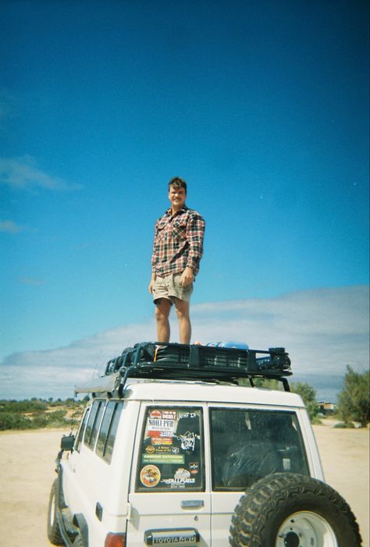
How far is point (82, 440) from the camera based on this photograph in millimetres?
5145

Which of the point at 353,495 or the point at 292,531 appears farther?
the point at 353,495

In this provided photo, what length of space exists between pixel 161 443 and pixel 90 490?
36.5 inches

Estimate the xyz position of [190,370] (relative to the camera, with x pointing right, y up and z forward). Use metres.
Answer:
(0.04, -0.82, 3.60)

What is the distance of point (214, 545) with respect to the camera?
2.92m

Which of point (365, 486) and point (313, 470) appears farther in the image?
point (365, 486)

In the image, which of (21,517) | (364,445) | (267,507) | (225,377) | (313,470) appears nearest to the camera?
(267,507)

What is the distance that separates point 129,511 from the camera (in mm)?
2799

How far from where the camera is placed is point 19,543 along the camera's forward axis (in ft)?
20.9

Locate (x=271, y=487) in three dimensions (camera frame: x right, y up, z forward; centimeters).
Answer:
(58, -143, 284)

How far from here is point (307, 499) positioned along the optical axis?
9.29 feet

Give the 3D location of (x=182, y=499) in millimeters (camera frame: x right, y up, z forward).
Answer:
(-19, -1575, 2969)

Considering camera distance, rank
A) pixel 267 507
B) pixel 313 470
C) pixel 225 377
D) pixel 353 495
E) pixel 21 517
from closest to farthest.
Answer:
pixel 267 507 → pixel 313 470 → pixel 225 377 → pixel 21 517 → pixel 353 495

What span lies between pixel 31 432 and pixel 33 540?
279 inches

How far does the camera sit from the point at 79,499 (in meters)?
3.76

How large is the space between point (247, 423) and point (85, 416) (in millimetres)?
2866

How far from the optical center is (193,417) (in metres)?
3.21

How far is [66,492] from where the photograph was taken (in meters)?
4.66

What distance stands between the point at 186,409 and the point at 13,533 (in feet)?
18.0

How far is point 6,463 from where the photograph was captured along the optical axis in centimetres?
848

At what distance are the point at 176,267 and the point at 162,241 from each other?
0.44 metres

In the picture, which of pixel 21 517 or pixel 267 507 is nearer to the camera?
pixel 267 507

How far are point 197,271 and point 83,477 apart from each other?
2524mm
